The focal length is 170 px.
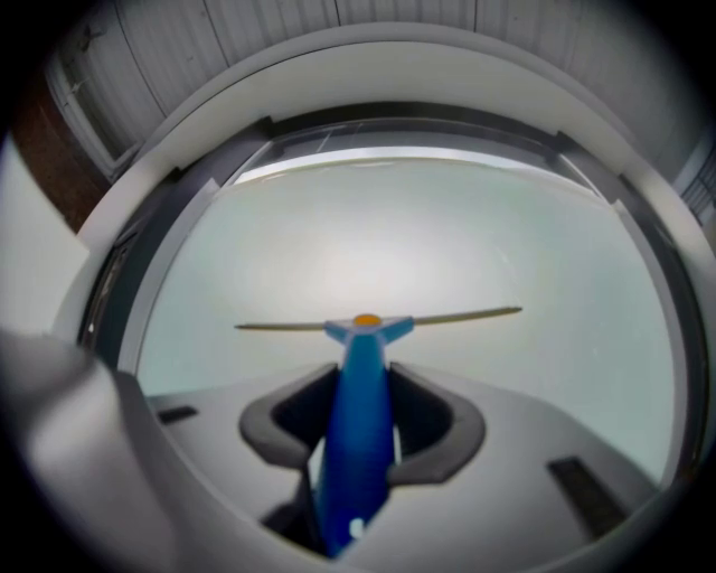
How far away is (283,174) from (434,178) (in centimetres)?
39.3

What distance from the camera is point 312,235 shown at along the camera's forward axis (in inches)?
10.46

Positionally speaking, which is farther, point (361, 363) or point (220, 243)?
point (220, 243)

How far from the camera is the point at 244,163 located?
529 millimetres

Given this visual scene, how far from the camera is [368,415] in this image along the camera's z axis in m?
0.07

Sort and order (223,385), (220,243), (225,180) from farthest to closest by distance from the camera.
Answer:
(225,180) → (220,243) → (223,385)

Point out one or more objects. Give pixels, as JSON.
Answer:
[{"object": "blue squeegee", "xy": [369, 323]}]

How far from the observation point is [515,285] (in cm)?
18.5

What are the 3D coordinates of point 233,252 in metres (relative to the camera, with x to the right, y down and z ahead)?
(-0.254, -0.059, 0.279)

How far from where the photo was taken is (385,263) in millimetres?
224

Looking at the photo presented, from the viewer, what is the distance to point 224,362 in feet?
0.60

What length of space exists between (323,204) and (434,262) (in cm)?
22.9

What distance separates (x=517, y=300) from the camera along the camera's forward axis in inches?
6.91

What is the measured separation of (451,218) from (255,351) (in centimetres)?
35.2

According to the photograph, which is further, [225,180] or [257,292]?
[225,180]

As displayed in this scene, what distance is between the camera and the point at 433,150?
0.46 meters

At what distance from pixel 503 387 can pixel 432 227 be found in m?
0.23

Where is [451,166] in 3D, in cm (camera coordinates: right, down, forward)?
(21.3, -28.0, 32.7)
